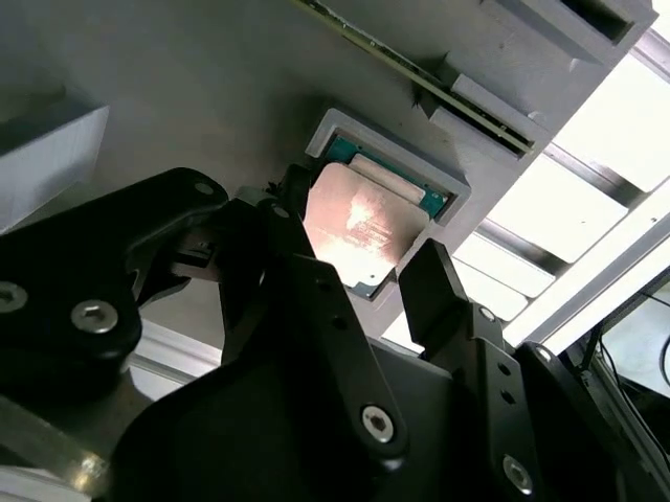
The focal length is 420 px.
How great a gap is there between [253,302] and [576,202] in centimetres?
13.9

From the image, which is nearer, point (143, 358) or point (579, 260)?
point (579, 260)

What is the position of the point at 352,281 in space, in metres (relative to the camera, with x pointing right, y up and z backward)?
(0.007, -0.013, -0.161)

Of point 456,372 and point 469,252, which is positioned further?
point 469,252

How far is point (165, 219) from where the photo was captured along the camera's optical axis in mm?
89

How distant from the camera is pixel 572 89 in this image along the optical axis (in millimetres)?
135

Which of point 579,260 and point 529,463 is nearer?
point 529,463

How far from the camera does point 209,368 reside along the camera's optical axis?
8.93 inches

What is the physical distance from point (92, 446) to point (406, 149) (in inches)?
4.66

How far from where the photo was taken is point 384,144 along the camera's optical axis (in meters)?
0.14

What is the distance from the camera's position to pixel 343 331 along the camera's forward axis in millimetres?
77

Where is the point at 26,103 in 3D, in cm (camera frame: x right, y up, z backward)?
(-10.9, 5.2, -14.5)

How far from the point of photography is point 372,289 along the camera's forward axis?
165 mm

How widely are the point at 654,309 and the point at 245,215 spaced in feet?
4.29

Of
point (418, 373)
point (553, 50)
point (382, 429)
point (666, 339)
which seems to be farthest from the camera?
point (666, 339)

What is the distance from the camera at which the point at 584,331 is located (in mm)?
202

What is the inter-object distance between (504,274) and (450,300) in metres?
0.08

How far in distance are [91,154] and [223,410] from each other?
0.13 metres

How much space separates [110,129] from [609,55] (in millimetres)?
159

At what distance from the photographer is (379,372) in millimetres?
72

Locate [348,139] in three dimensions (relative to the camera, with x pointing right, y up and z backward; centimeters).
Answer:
(0.5, 3.6, -13.7)

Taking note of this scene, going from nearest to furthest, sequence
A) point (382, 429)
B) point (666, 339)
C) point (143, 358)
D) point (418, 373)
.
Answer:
point (382, 429)
point (418, 373)
point (143, 358)
point (666, 339)

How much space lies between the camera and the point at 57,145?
0.421ft
